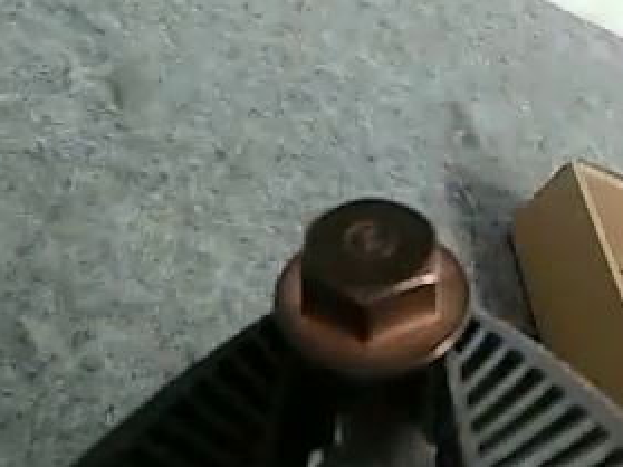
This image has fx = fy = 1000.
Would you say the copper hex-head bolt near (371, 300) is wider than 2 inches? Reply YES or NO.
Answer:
NO
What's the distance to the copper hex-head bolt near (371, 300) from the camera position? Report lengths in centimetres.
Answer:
11.0 centimetres or so.
